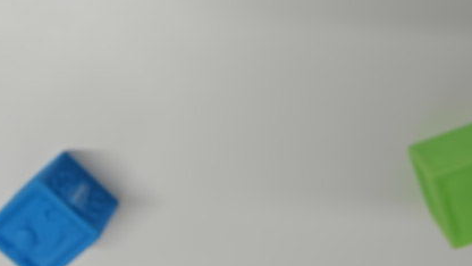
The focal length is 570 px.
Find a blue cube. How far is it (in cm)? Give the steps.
Pixel: (49, 218)
Edge pixels: (21, 188), (83, 250)
Size in the image = √((83 − 21)² + (250 − 188)²) = 88 px
True size ≈ 5.4 cm
Distance from the camera = focal length × true size / size in the image = 570 × 5.4 / 88 = 35.0 cm
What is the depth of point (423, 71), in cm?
38.0
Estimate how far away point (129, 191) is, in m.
0.409
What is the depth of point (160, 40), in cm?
37.5
